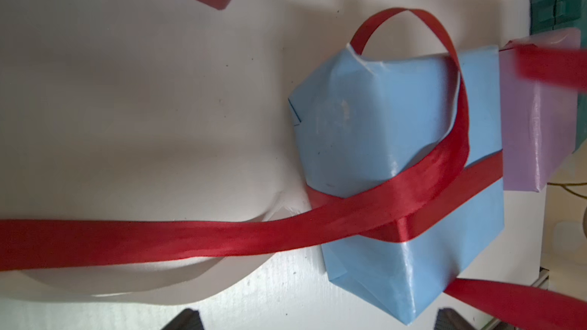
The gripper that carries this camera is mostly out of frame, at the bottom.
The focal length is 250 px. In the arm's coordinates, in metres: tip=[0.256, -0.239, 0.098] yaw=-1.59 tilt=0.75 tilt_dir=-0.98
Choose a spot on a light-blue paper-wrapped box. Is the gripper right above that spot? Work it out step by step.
Light-blue paper-wrapped box: pixel (401, 140)
Where the gripper would land: (242, 258)
Gap right in the image ≈ 0.052 m
Gap up in the image ≈ 0.066 m
Image right, in the arm's axes = (cos(yaw), sin(yaw)) = (cos(-1.59), sin(-1.59)) = (-0.019, -1.000)
Image up, in the arm's axes = (-sin(yaw), cos(yaw)) = (1.000, -0.019)
Move = gap right × image right + gap up × image up = 0.052 × (-0.019, -1.000) + 0.066 × (1.000, -0.019) = (0.065, -0.053) m
New position = tip + move = (0.256, -0.239) + (0.065, -0.053) = (0.321, -0.292) m
Length of the move = √(0.065² + (-0.053)²) = 0.084 m
Lined up (within 0.02 m)? 0.084 ≥ 0.02, so no
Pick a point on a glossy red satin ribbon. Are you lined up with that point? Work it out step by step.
Glossy red satin ribbon: pixel (397, 203)
Where the gripper would land: (242, 258)
Gap right in the image ≈ 0.052 m
Gap up in the image ≈ 0.037 m
Image right, in the arm's axes = (cos(yaw), sin(yaw)) = (cos(-1.59), sin(-1.59)) = (-0.019, -1.000)
Image up, in the arm's axes = (-sin(yaw), cos(yaw)) = (1.000, -0.019)
Move = gap right × image right + gap up × image up = 0.052 × (-0.019, -1.000) + 0.037 × (1.000, -0.019) = (0.036, -0.053) m
New position = tip + move = (0.256, -0.239) + (0.036, -0.053) = (0.292, -0.292) m
Length of the move = √(0.036² + (-0.053)²) = 0.064 m
Lined up (within 0.02 m)? 0.064 ≥ 0.02, so no
